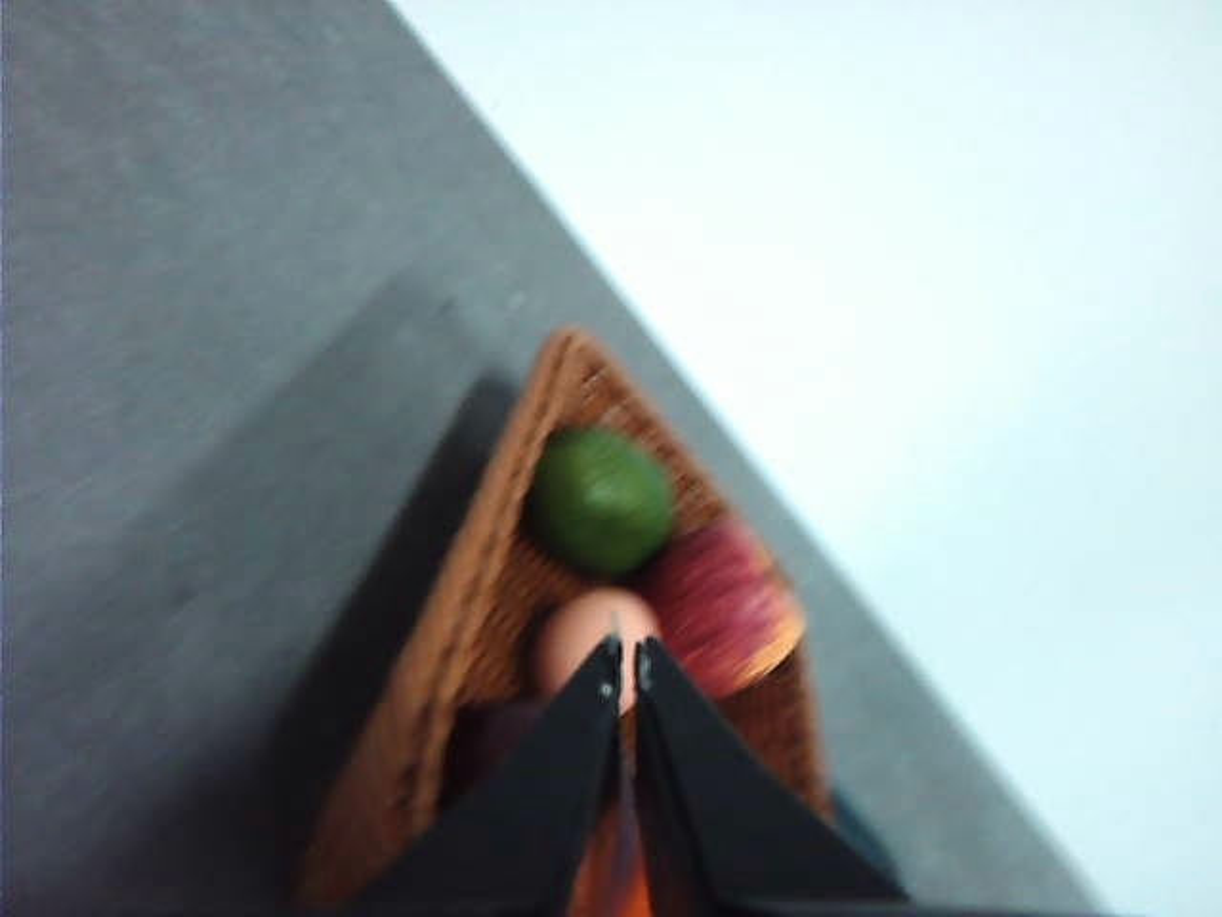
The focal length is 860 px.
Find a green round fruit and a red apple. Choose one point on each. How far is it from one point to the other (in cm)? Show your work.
Green round fruit: at (602, 495), depth ≈ 34.8 cm
Red apple: at (722, 602), depth ≈ 36.3 cm
Gap in the image plane ≈ 6.8 cm
Depth gap = 36.3 - 34.8 = 1.5 cm
Distance = √(gap in the image plane² + depth gap²) = √(6.8² + 1.5²) = 7.0 cm
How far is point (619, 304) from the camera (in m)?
0.710
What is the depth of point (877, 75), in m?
0.645
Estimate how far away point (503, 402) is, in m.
0.440
